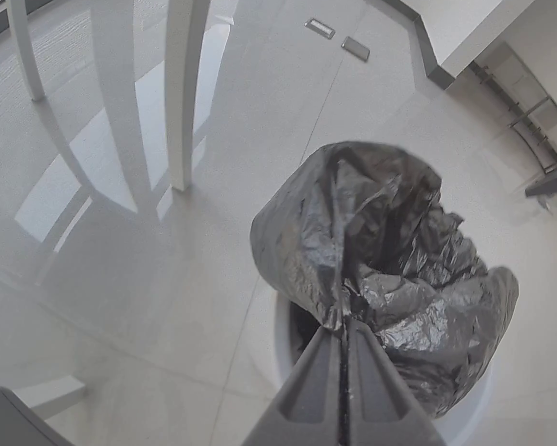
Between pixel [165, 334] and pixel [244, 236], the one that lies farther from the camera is pixel [244, 236].
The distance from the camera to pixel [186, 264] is 397 mm.
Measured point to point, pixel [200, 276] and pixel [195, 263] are 21 mm apart.
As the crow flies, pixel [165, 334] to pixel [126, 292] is 82 mm.
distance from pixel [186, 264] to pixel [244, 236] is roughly 108 mm
